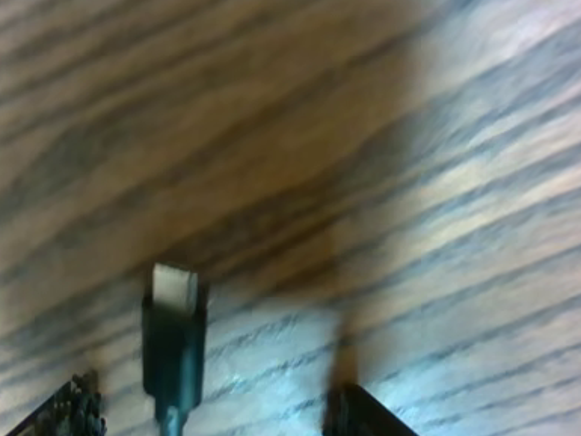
[request] Which object has the greater depth, the surface at [553, 424] or the surface at [254, 61]?
[reply] The surface at [553, 424]
[request] Which object has the greater depth, the surface at [275, 39] or the surface at [542, 368]?
[reply] The surface at [542, 368]
[request] Estimate the camera's range to the surface at [3, 270]. Report lengths in millimeters.
[reply] 84mm
[request] In this picture, how far from the camera is the surface at [245, 89]? Report lengths in millimeters.
[reply] 76mm
[request] Find the distance between the surface at [542, 368] and the surface at [553, 424]. Report lengths in millimeters.
[reply] 14mm
